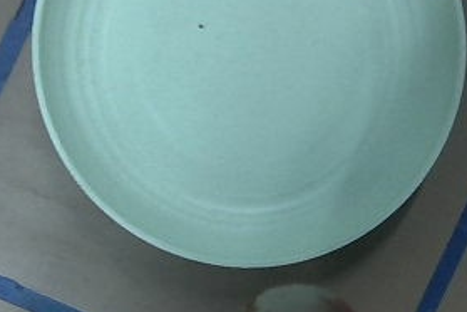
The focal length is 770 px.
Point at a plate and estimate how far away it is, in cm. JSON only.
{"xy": [250, 20], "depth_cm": 37.8}
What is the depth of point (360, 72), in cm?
38.3
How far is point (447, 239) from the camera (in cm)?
40.0
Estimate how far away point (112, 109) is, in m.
0.371
